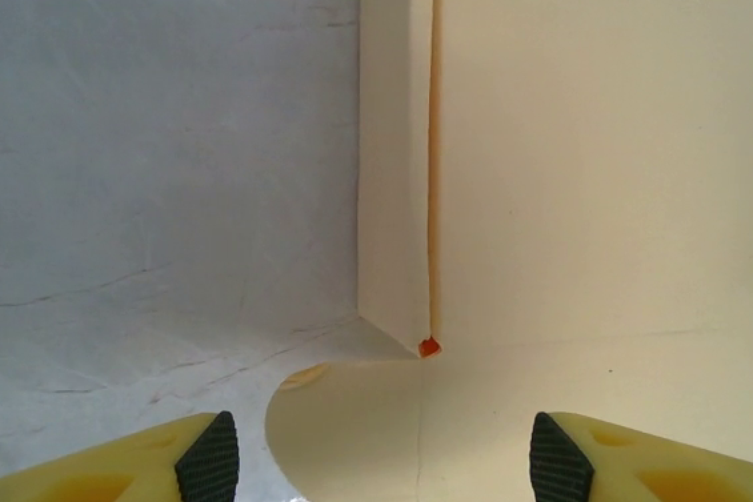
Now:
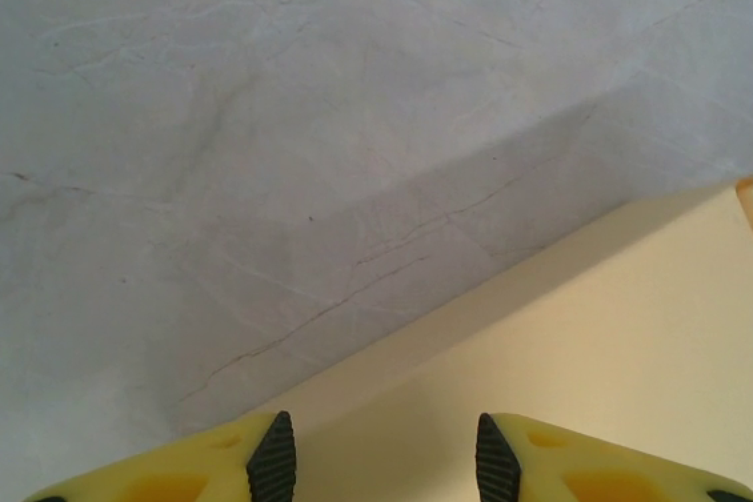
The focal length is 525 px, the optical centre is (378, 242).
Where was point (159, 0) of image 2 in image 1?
out of view
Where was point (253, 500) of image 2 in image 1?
on the gripper
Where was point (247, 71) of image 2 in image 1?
out of view
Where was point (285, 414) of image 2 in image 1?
on the gripper
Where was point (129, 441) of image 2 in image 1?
out of view
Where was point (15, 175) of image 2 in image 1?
out of view
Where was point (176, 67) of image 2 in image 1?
out of view
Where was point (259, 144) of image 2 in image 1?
out of view
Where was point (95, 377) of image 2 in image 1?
out of view
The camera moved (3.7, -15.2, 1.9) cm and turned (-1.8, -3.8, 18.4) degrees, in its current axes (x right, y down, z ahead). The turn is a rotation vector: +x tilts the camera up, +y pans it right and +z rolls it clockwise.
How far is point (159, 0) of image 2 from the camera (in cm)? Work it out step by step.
Match in image 1: out of view, so can't triangulate
Estimated depth ~ 13.0 cm
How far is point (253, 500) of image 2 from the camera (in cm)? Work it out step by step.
Match in image 1: it moves with the camera, so can't triangulate
Estimated depth ~ 6.8 cm
